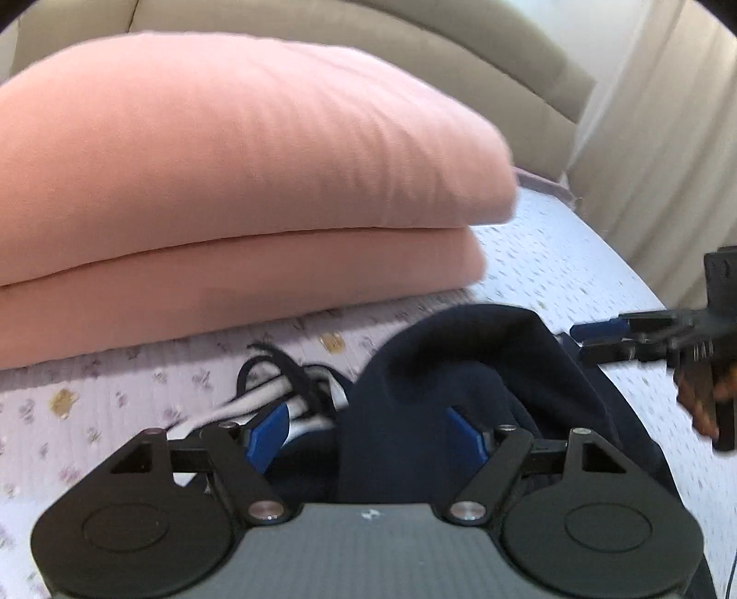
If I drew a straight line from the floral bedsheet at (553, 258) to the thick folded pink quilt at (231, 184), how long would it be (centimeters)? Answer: 67.6 centimeters
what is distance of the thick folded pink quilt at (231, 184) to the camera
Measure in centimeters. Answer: 18.2 centimeters
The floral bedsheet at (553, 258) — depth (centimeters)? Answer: 65.9 centimeters
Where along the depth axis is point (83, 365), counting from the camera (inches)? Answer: 7.3 inches
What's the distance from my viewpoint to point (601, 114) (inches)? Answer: 52.1 inches
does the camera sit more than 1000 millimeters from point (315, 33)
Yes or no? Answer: no
